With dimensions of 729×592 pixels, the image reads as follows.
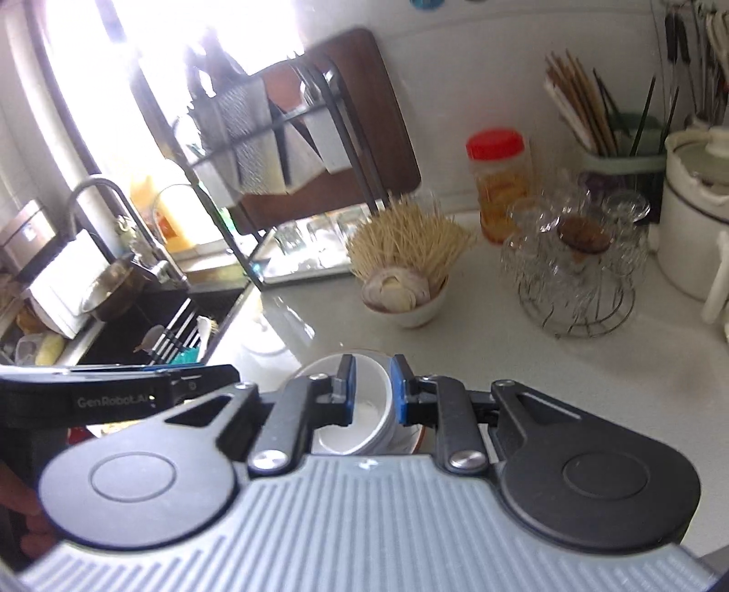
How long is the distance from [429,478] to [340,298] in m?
0.512

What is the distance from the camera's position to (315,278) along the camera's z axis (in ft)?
2.020

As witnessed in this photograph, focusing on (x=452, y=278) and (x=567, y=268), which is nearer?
(x=567, y=268)

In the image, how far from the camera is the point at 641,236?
0.303 meters

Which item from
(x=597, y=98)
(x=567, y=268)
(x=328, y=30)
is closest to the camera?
(x=567, y=268)

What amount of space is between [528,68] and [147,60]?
3.099 feet

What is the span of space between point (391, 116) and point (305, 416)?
1.669ft

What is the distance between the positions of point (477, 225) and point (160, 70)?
910 millimetres

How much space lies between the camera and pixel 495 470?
52 millimetres

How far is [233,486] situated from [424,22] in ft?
1.898

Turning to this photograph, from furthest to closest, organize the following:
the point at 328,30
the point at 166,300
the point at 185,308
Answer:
1. the point at 166,300
2. the point at 185,308
3. the point at 328,30

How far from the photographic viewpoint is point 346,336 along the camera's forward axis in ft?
1.597

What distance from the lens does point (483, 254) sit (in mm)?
522

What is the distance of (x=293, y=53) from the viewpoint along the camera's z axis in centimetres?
40.1

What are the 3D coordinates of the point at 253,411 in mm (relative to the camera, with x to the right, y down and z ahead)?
(-30, 35, 80)

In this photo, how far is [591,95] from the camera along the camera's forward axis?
34.7 centimetres

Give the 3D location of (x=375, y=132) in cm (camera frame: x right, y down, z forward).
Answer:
(1.2, -23.5, 49.7)

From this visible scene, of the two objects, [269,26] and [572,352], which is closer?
[572,352]

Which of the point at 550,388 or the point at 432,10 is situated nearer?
the point at 550,388

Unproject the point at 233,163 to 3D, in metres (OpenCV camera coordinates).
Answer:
(-0.218, -0.189, 0.489)

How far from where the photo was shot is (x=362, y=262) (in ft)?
1.484

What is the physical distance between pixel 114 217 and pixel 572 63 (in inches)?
61.40

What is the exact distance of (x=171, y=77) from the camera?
0.668 meters
